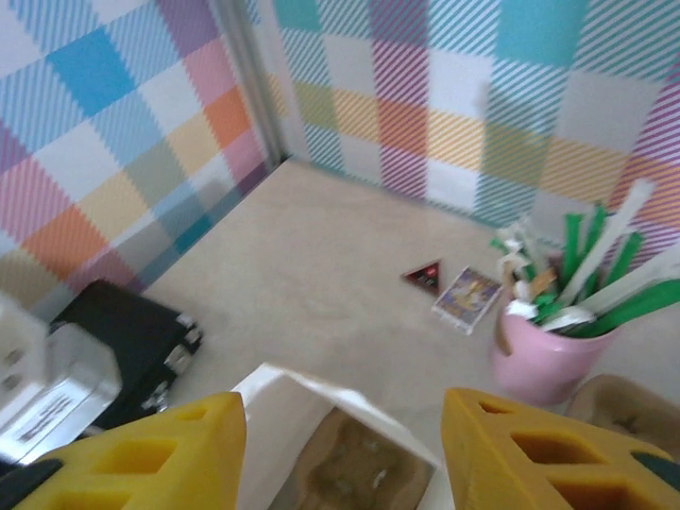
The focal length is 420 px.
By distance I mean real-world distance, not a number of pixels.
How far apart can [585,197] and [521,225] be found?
0.793 feet

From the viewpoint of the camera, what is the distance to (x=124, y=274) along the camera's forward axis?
2.348ft

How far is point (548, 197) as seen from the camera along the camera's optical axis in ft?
1.92

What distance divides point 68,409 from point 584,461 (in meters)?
0.17

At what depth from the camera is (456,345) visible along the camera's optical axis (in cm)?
54.2

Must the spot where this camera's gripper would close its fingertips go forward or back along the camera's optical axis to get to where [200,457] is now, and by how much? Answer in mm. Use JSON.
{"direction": "back", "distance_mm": 26}

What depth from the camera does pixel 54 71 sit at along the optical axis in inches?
20.46

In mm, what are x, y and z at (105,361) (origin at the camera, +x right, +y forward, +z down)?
(-98, 177, 45)

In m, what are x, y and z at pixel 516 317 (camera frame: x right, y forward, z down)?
(0.173, 0.396, 0.058)

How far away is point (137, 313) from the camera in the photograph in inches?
22.51

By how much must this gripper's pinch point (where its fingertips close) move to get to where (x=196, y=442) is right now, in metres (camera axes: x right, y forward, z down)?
(-0.024, -0.024, -0.004)

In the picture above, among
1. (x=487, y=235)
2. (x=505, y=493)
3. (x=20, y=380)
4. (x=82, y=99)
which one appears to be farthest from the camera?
(x=487, y=235)

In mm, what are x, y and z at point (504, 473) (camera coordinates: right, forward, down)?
(25, 61, 32)

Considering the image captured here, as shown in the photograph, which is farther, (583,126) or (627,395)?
(583,126)

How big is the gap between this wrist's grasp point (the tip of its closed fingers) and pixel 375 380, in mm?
457

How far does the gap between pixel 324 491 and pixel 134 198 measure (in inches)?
20.74

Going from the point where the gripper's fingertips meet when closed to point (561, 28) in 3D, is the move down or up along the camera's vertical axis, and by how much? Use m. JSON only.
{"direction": "up", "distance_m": 0.276}

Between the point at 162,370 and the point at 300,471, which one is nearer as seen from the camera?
the point at 300,471

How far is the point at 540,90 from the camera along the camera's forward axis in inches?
19.42

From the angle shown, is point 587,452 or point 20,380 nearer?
point 587,452

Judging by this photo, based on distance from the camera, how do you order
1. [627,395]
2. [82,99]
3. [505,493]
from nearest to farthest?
[505,493], [627,395], [82,99]

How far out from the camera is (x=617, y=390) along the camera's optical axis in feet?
1.35

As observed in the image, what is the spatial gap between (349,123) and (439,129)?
0.17m

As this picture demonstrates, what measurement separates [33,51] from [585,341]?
2.219 feet

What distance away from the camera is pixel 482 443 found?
0.07 meters

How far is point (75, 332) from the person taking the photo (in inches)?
7.02

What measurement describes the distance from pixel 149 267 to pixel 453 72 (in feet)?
1.95
